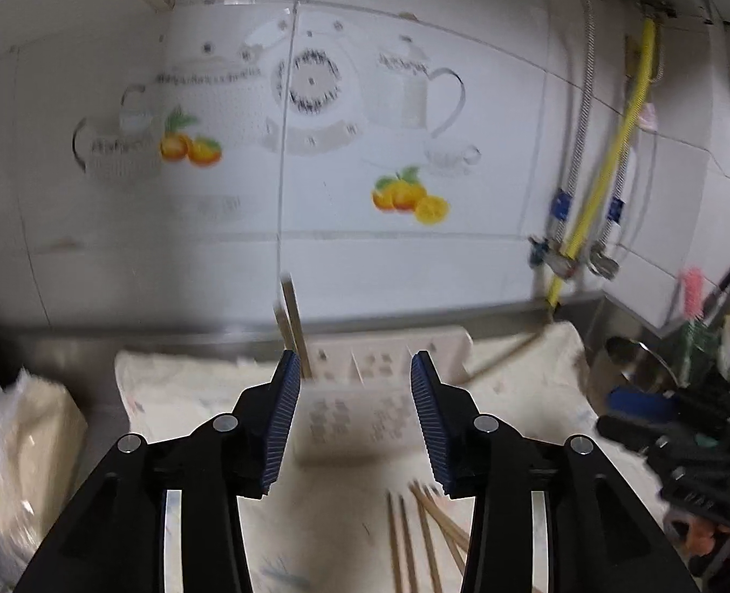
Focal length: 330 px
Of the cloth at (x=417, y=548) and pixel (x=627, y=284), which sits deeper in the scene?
That would be pixel (x=627, y=284).

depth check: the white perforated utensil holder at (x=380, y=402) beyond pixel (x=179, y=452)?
yes

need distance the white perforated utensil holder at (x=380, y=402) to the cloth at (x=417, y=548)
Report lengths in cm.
~15.7 centimeters

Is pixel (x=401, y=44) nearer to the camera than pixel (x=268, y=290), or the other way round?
Pixel (x=401, y=44) is closer to the camera.

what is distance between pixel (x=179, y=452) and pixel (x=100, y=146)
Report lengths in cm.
30.8 centimeters or so.

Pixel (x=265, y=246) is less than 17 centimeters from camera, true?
no

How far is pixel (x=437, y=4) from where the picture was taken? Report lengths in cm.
It's 23.7 centimeters away.

